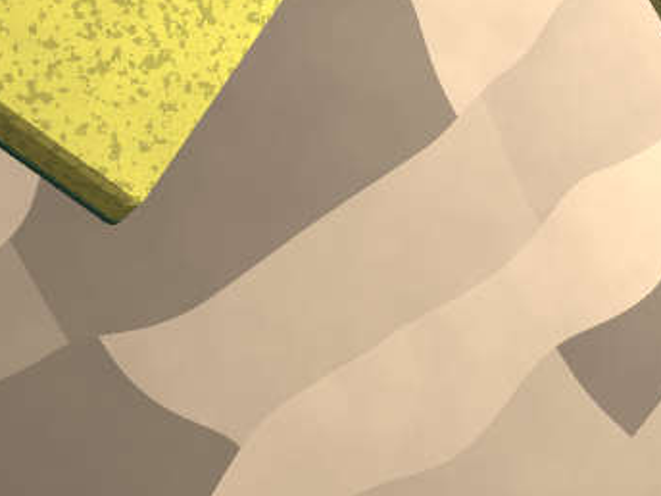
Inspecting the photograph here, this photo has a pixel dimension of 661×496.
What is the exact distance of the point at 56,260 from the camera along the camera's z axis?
0.27 metres

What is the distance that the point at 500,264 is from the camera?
32.2cm

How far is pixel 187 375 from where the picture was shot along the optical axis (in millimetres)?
274

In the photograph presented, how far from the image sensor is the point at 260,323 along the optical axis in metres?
0.28

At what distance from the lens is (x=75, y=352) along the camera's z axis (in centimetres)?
26.3

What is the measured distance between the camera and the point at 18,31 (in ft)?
0.79

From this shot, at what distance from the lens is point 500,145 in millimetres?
329

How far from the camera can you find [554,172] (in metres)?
0.34

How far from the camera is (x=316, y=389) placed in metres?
0.29
